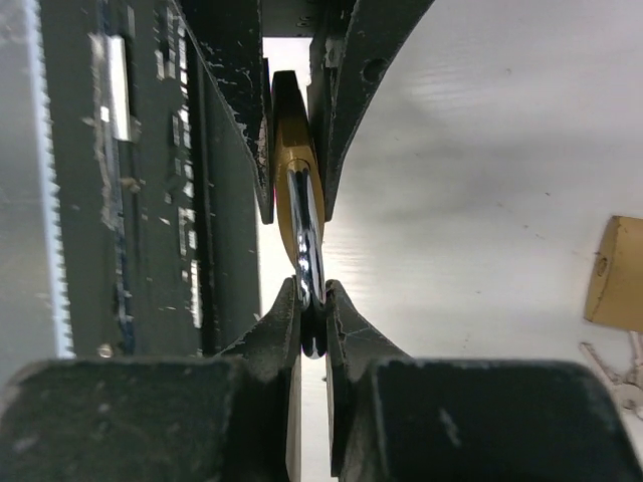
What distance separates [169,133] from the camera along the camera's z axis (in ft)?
0.869

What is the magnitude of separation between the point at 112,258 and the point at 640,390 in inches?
13.34

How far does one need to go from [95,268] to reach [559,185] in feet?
1.013

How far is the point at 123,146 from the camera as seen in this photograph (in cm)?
27.3

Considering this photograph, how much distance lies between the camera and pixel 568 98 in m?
0.205

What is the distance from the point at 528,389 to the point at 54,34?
356 millimetres

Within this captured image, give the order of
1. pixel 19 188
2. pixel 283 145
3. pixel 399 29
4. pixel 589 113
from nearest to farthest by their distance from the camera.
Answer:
pixel 399 29 < pixel 283 145 < pixel 589 113 < pixel 19 188

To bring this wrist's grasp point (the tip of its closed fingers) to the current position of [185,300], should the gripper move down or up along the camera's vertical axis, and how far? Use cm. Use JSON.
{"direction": "down", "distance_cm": 2.4}

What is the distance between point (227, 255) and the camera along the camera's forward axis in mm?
274

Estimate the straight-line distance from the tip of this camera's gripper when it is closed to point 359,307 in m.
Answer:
0.102

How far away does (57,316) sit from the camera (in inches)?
11.88

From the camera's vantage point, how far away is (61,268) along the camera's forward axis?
29.6cm

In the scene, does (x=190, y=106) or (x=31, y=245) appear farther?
(x=31, y=245)

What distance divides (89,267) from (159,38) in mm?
170

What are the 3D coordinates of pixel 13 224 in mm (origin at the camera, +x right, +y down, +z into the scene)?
(-241, -14, 303)

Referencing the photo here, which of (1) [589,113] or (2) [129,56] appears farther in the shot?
(2) [129,56]

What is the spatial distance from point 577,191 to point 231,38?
0.195 metres

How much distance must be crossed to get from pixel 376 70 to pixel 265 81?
35mm

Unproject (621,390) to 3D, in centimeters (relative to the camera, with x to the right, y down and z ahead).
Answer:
(16.4, 8.1, 21.2)

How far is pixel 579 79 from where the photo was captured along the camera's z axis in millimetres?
203

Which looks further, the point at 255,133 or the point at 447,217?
the point at 447,217

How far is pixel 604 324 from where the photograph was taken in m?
0.200

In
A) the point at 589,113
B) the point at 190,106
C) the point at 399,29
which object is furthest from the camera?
the point at 190,106

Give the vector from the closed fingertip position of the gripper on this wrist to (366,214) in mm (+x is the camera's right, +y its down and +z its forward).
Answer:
(29, -34, 89)

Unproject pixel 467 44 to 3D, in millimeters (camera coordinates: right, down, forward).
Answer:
(81, -109, 215)

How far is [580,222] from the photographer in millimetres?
210

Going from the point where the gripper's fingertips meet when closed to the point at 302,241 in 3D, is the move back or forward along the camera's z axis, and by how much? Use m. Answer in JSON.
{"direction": "back", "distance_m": 0.029}
